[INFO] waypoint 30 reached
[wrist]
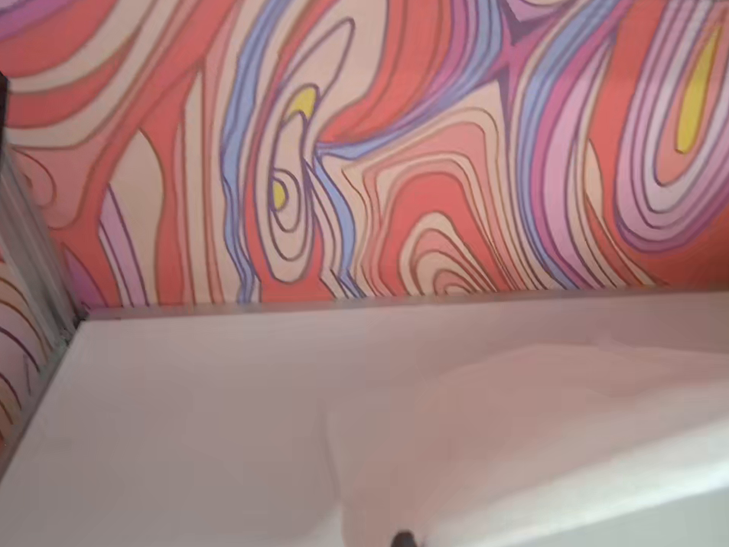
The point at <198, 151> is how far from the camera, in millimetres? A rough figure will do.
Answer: Around 574 mm.
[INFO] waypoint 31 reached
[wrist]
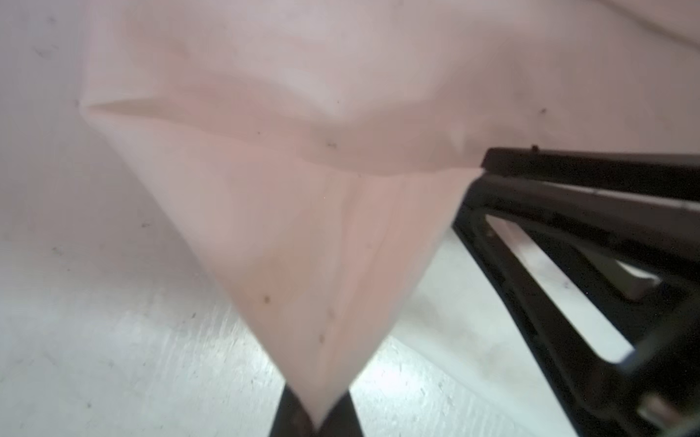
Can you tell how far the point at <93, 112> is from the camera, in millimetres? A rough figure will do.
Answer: Around 107 mm.
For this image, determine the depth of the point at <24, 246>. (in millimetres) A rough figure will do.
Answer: Around 109 mm.
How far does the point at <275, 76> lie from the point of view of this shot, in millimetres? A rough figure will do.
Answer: Around 121 mm.
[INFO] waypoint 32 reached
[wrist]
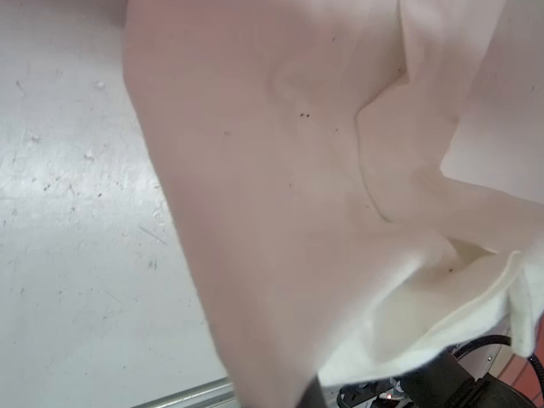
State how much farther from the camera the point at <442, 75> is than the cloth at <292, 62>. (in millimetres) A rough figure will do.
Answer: Around 66 mm.
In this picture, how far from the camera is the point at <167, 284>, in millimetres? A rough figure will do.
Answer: Around 232 mm.
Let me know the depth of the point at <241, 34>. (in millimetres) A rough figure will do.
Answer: Around 179 mm.
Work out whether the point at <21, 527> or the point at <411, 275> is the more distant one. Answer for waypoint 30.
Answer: The point at <411, 275>.
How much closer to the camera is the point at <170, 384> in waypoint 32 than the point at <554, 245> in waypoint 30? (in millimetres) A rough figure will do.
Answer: 382 mm.
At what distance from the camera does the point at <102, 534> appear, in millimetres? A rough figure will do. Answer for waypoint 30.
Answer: Around 454 mm.
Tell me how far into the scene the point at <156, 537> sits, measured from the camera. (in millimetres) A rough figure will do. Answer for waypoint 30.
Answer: Around 448 mm.
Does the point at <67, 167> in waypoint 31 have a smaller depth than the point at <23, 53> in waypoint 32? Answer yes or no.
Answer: Yes.
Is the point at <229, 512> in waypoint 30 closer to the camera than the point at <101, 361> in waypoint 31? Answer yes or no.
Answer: No.
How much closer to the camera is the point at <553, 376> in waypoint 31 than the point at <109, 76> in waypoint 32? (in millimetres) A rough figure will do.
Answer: 59 mm.
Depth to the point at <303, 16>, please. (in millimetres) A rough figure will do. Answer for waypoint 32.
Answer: Around 192 mm.
